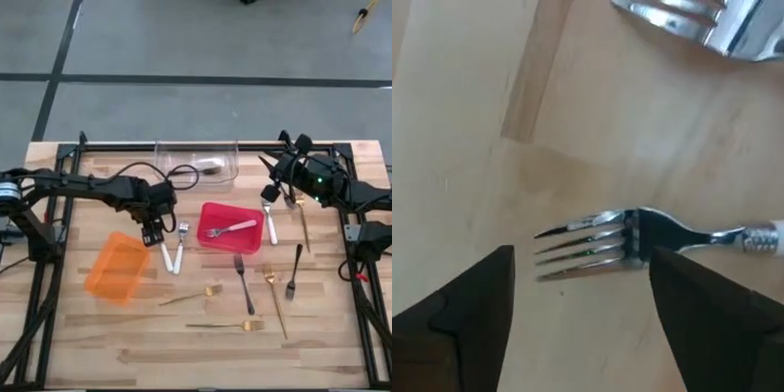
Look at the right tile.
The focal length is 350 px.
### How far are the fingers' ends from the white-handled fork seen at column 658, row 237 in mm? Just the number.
36

